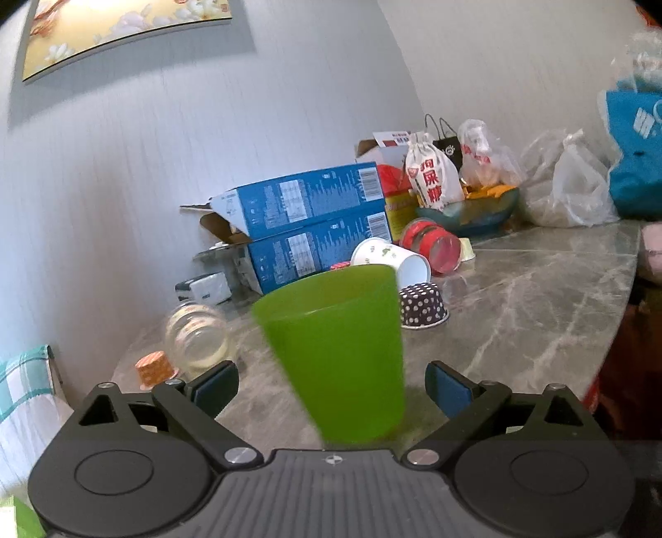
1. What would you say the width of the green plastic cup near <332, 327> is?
Looks like 5.6 cm.
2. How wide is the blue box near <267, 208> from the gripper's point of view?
The blue box near <267, 208>: about 10.1 cm.
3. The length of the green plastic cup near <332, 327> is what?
Somewhere around 9.6 cm.
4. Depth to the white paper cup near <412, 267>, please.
Roughly 32.7 cm.
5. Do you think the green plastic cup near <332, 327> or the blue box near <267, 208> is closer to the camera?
Closer: the green plastic cup
